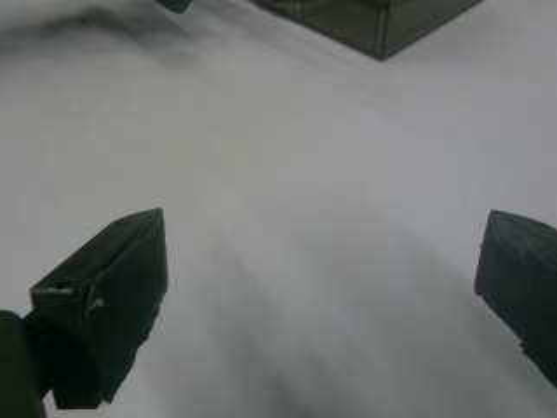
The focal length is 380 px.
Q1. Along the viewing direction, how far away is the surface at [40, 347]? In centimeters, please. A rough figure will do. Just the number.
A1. 6

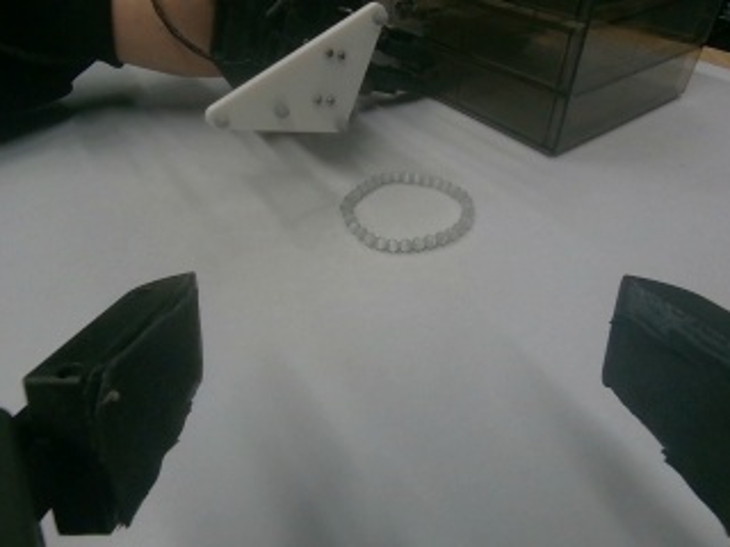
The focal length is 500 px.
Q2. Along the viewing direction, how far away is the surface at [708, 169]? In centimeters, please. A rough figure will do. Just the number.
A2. 27

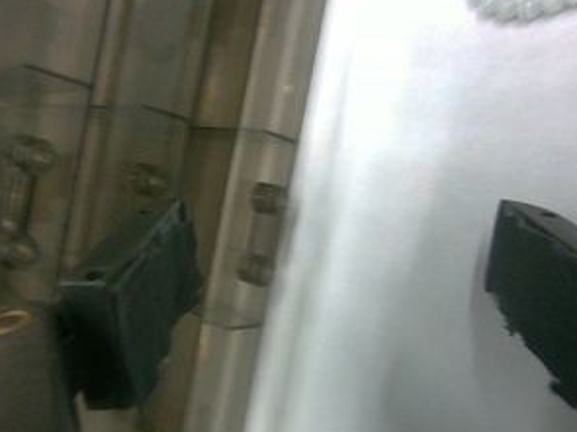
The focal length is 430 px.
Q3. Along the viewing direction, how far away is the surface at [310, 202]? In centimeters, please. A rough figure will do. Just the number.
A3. 16

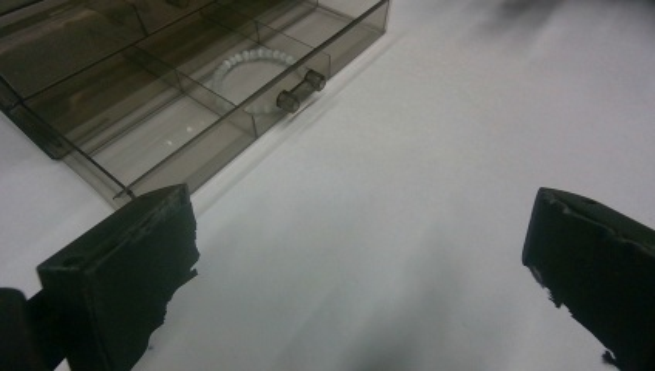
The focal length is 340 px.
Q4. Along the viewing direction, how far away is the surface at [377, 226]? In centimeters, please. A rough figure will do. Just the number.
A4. 17

